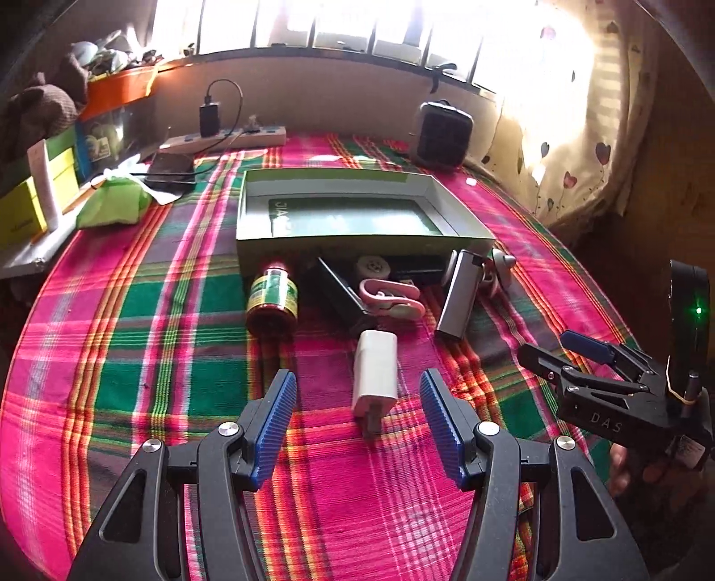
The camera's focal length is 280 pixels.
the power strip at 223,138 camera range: 0.40 m
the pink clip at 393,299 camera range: 0.19 m
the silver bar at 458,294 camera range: 0.20 m
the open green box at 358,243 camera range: 0.21 m
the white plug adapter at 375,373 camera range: 0.13 m
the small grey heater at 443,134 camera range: 0.43 m
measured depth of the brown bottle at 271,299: 0.15 m
